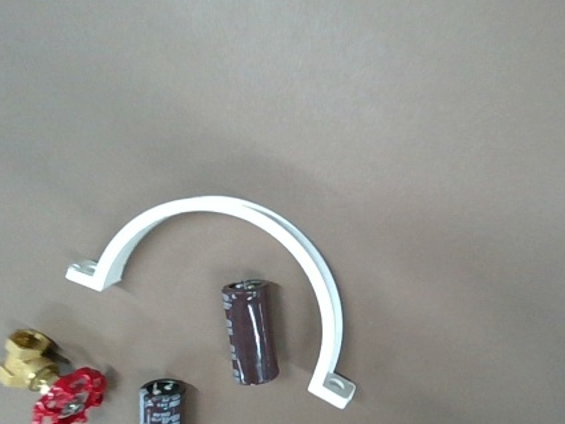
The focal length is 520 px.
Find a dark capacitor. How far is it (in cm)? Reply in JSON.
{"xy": [248, 330], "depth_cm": 31.7}
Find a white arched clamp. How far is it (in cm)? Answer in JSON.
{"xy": [224, 204], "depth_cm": 30.9}
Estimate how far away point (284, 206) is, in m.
0.323
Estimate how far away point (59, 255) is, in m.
0.356
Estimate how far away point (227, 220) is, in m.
0.332
